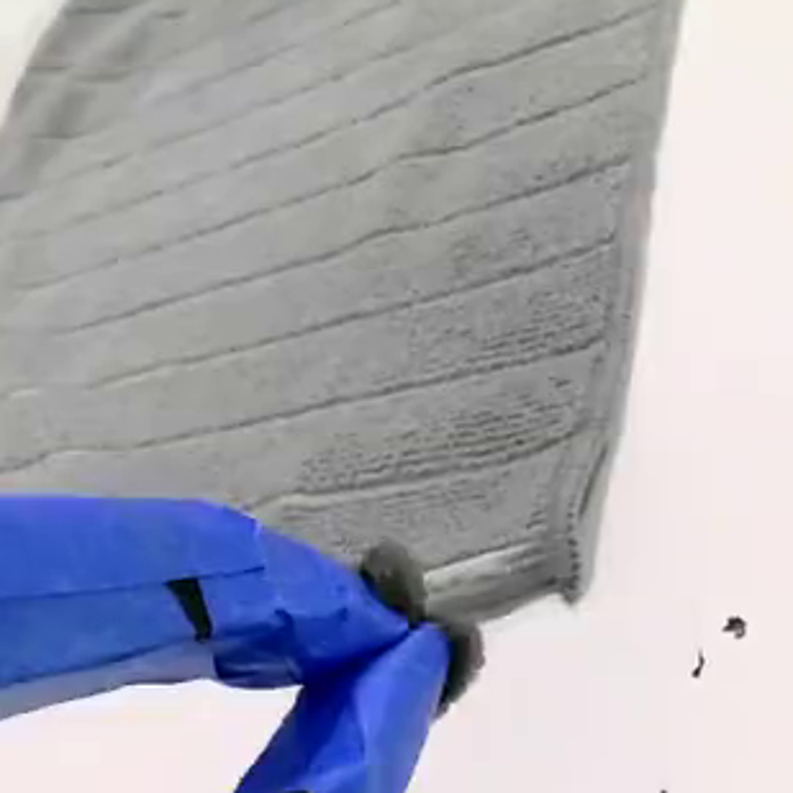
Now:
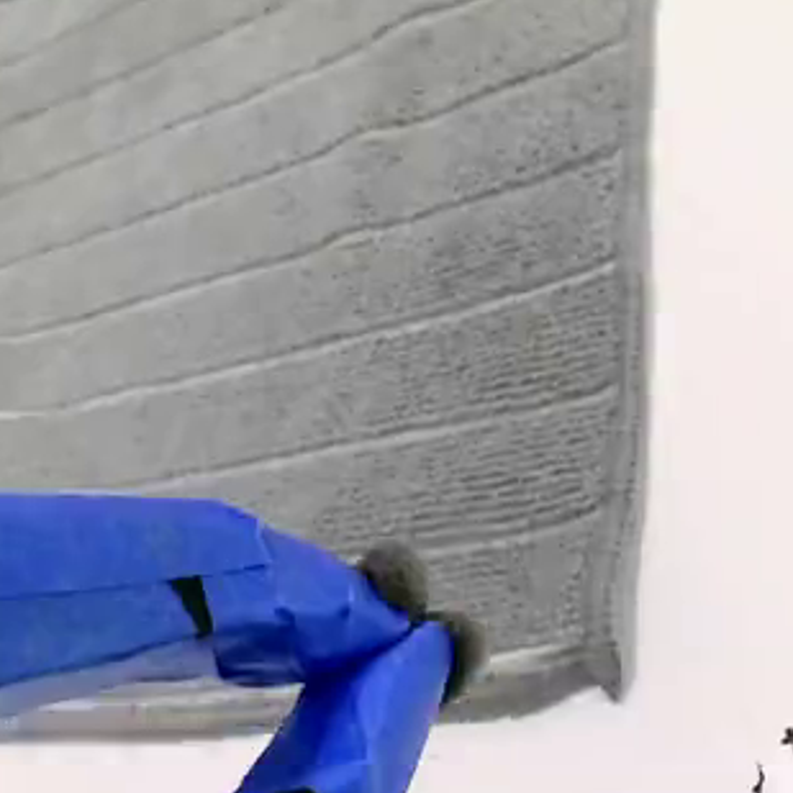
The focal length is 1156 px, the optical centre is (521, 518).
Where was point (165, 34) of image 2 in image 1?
[243, 98]
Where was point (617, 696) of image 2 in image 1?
[574, 596]
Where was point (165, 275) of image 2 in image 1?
[208, 276]
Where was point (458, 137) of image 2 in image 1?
[488, 158]
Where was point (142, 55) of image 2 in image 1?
[220, 114]
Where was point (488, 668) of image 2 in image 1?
[452, 570]
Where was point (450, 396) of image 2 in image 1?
[450, 355]
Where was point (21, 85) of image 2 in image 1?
[109, 141]
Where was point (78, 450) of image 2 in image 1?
[101, 417]
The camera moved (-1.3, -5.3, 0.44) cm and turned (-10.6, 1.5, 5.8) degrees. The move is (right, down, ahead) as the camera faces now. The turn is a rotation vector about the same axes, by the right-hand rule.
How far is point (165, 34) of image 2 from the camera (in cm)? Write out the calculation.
In image 1: (243, 98)
Lens distortion: small
Without the rotation = (243, 98) rotated by (10.6, -1.5, -5.8) degrees = (128, -132)
Shift in y = -132 − 34 = -166 px
Pixels from centre = -132 − 518 = -650 px
Depth = (focal length × move down − pixels from centre × move ahead) / shift = (1156 × (-5.3) − (-650) × 0.44) / (-166) = (-6126.8 − (-286)) / (-166) = -5840.8 / (-166) = 35.2 cm
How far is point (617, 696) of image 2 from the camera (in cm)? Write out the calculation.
In image 1: (574, 596)
Lens distortion: small
Without the rotation = (574, 596) rotated by (10.6, -1.5, -5.8) degrees = (541, 378)
Shift in y = 378 − 696 = -318 px
Pixels from centre = 378 − 518 = -140 px
Depth = (focal length × move down − pixels from centre × move ahead) / shift = (1156 × (-5.3) − (-140) × 0.44) / (-318) = (-6126.8 − (-61.6)) / (-318) = -6065.2 / (-318) = 19.1 cm
